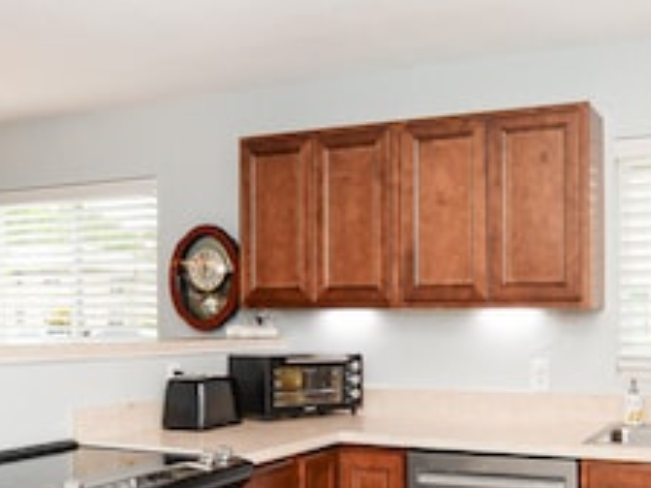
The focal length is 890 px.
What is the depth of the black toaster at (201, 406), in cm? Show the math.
Endpoints: (161, 407), (240, 407)
Real size ≈ 30.2 cm
Size in the image = 240 - 161 = 79 px
Depth = focal length × real size / size in the image = 890 × 30.2 / 79 = 340.2 cm
